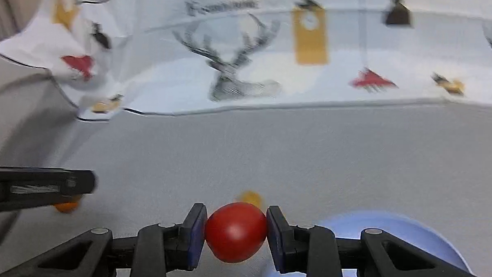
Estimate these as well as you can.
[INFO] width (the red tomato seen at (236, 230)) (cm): 2.8
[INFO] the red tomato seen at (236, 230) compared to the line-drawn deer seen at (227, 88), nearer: red tomato
